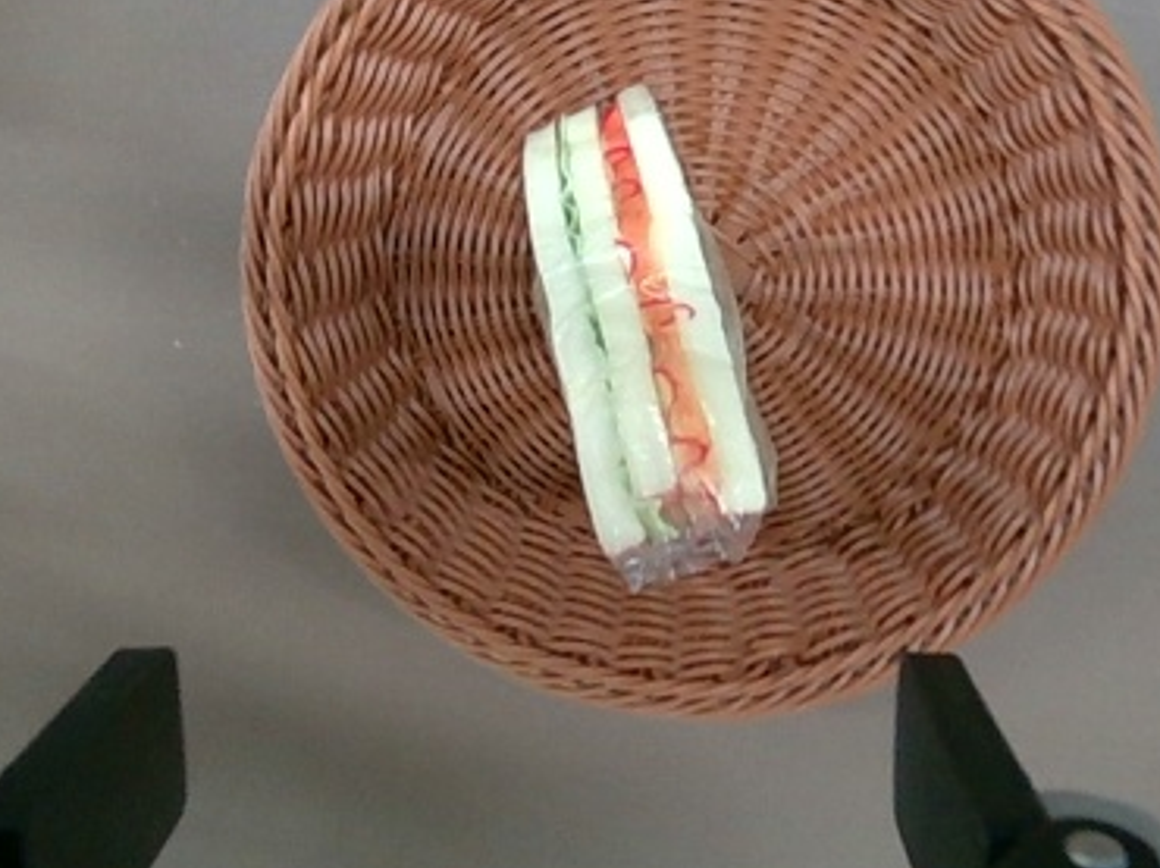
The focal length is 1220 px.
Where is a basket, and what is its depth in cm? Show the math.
Location: (904, 108)
Edge pixels: (295, 465), (1119, 53)
Apparent size = √((1119 - 295)² + (465 - 53)²) = 921 px
Physical size ≈ 29.1 cm
Depth = focal length × physical size / apparent size = 1220 × 29.1 / 921 = 38.5 cm
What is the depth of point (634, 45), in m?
0.415
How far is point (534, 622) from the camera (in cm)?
41.9
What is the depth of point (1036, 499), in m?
0.399
